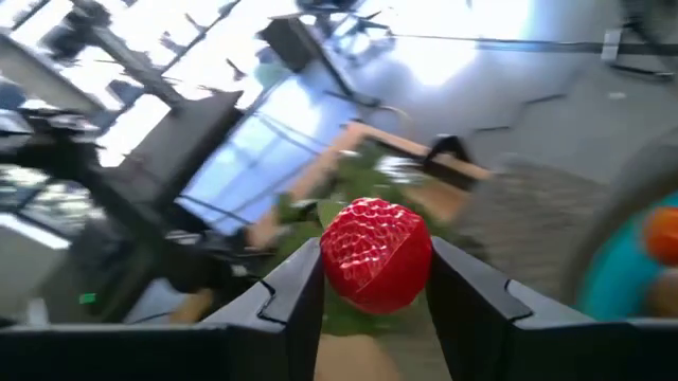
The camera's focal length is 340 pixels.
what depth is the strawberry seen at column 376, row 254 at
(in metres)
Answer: 0.08 m
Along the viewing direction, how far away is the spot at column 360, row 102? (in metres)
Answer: 2.58 m
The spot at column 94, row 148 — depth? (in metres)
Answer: 0.49 m
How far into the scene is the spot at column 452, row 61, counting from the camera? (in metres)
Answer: 2.26 m
